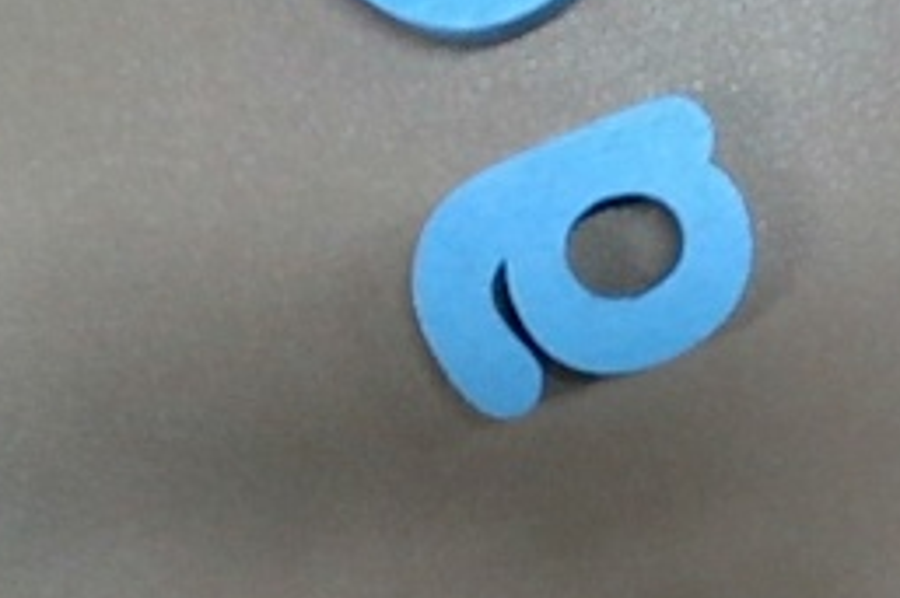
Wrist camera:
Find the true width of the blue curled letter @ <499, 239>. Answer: 2.3 cm.
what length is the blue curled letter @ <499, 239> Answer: 3.3 cm.
